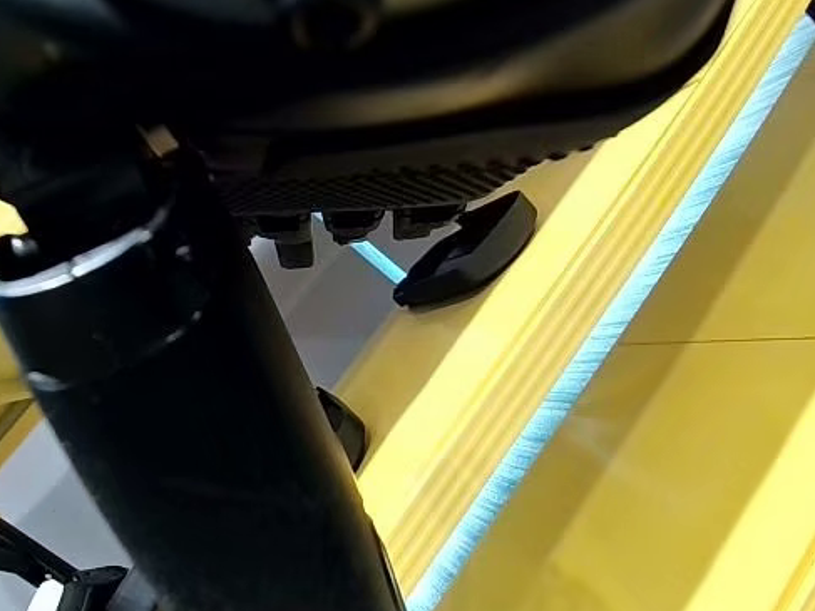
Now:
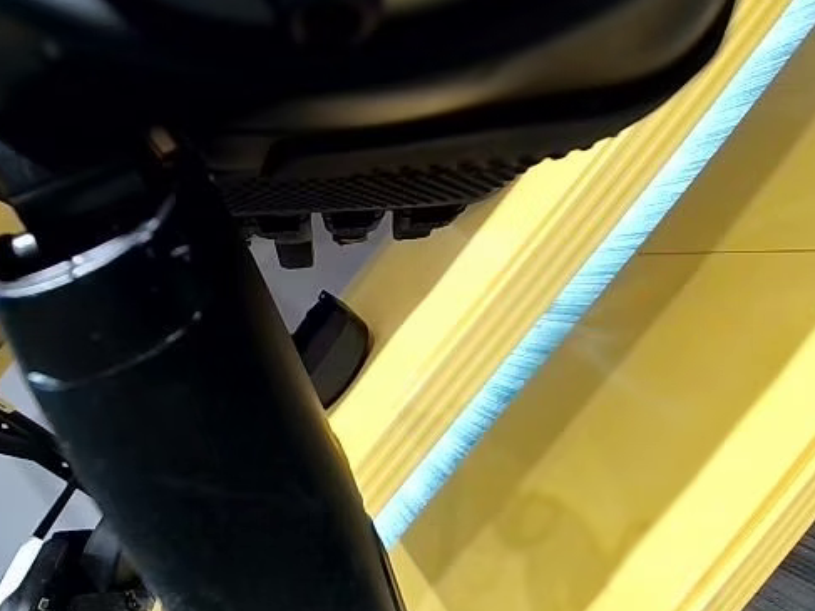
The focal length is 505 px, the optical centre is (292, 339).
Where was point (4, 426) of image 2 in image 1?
out of view
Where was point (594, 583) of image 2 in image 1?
out of view
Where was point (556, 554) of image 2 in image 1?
out of view
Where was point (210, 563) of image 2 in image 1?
on the gripper
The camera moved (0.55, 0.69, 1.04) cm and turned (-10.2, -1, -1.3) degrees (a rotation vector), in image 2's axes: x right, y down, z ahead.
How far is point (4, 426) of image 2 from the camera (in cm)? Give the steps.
Match in image 1: out of view, so can't triangulate
Estimated depth ≈ 79.8 cm
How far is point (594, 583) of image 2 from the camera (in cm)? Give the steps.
Match in image 1: out of view, so can't triangulate
Estimated depth ≈ 54.9 cm
